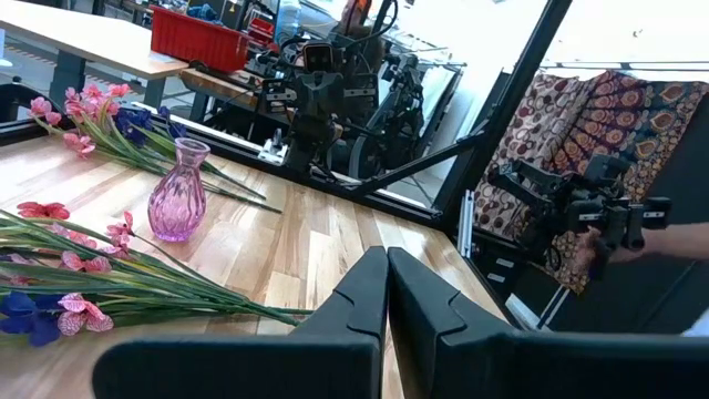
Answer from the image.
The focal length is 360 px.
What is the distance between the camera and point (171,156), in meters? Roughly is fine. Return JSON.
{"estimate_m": 0.62}
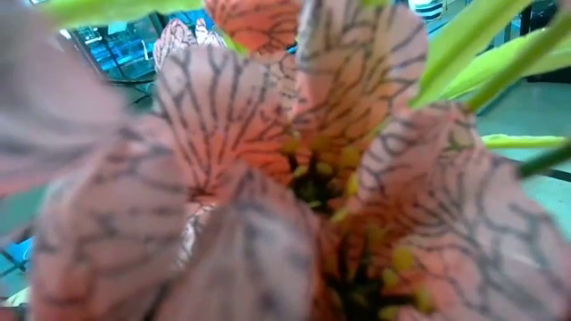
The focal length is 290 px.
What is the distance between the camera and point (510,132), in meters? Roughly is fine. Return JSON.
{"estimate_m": 1.85}
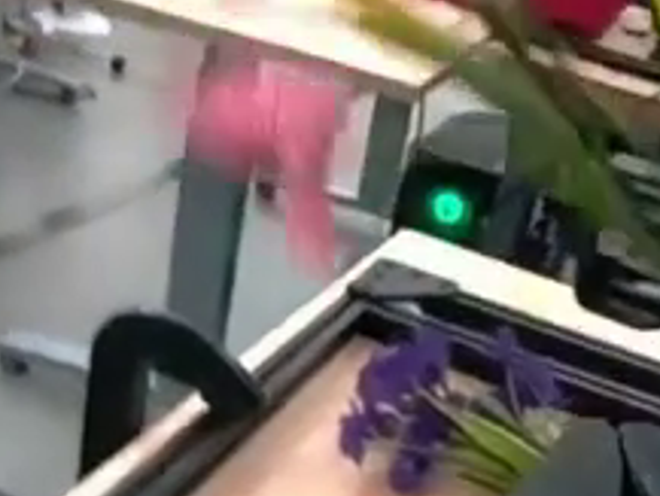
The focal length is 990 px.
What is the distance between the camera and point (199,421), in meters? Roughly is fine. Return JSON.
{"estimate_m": 0.52}
